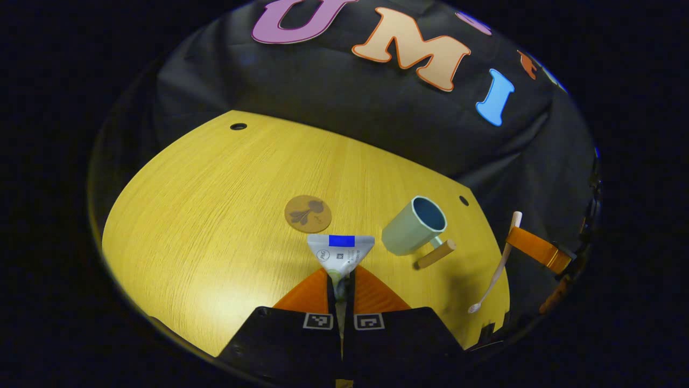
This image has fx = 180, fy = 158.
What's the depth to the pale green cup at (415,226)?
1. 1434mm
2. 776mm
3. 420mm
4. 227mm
4
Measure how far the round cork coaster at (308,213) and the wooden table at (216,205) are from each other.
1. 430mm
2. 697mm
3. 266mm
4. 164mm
4
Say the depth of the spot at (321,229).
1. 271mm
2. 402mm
1
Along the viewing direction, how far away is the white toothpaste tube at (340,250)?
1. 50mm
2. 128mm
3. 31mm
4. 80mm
2
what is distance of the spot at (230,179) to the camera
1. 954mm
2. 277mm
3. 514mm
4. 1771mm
2
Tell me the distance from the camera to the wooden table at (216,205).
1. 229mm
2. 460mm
1
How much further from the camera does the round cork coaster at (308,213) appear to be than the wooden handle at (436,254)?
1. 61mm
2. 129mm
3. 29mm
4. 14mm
1
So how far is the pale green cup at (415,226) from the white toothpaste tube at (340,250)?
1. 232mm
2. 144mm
2
